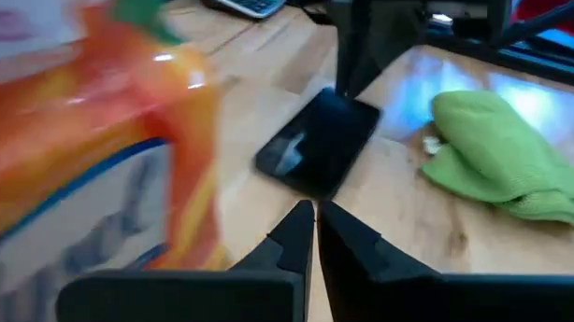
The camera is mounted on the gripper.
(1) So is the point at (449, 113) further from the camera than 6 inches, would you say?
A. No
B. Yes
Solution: B
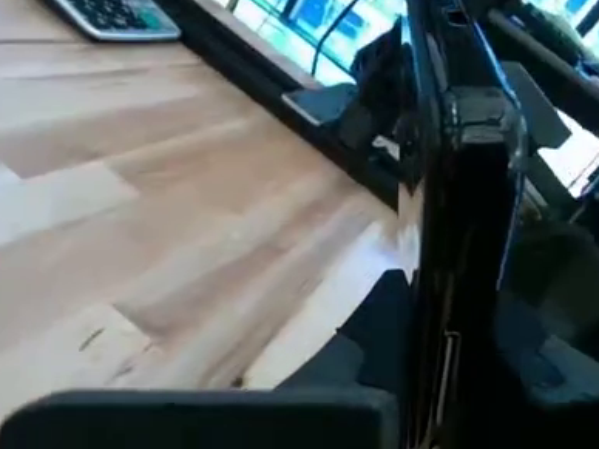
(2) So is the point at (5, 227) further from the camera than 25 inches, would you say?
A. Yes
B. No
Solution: B
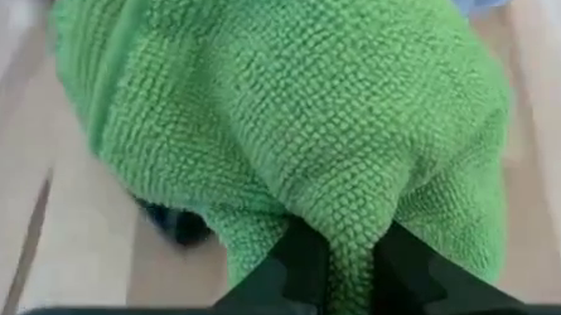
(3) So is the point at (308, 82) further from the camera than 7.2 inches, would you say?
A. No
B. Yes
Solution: A
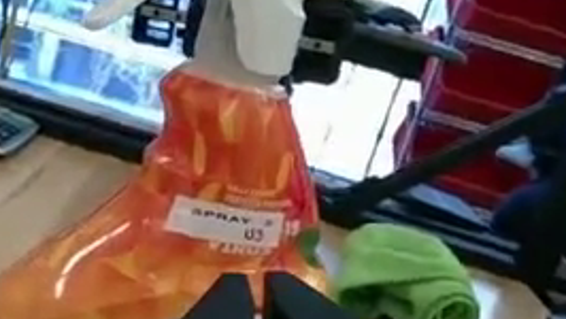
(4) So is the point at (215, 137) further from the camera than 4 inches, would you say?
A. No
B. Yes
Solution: B
